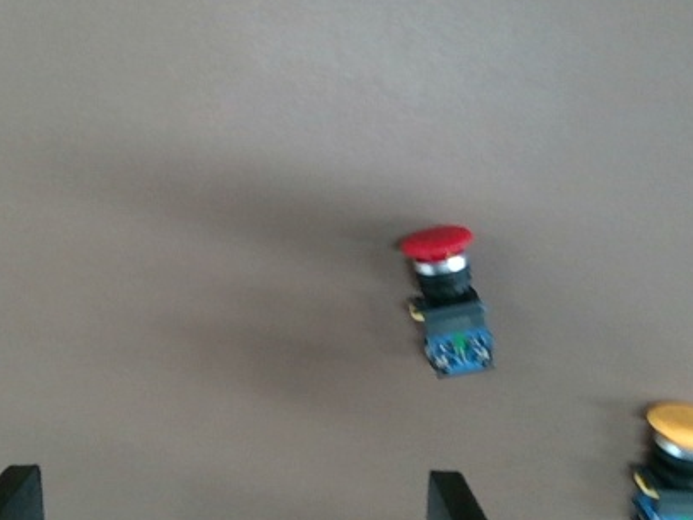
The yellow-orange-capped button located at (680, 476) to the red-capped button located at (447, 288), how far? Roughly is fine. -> 17 centimetres
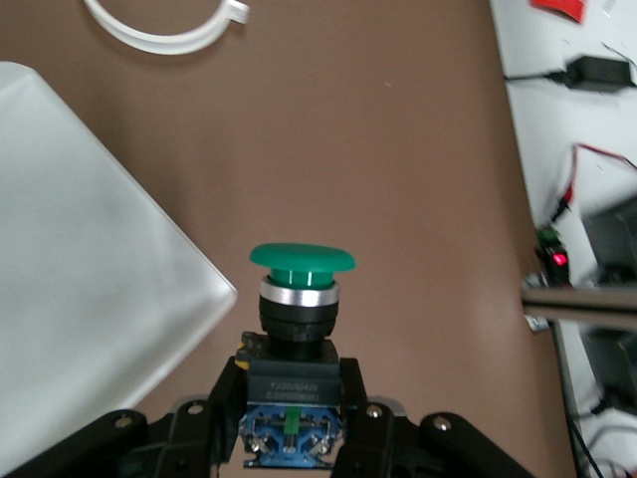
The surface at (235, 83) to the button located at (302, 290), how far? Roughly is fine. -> 37 centimetres
